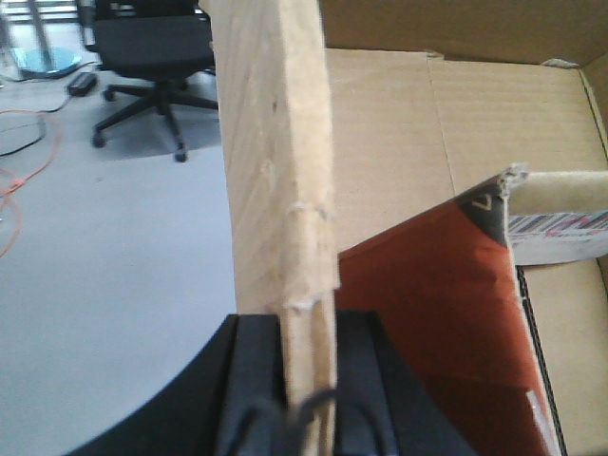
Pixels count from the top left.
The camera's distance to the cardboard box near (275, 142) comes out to 10.3 centimetres.
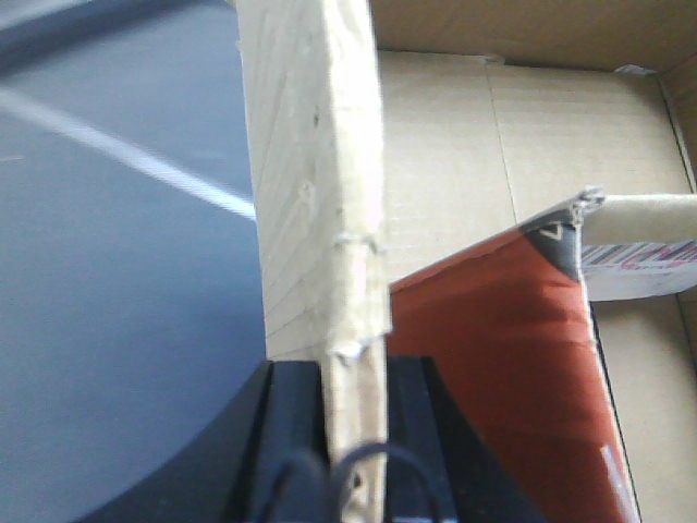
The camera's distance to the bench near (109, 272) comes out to 62.3 centimetres.
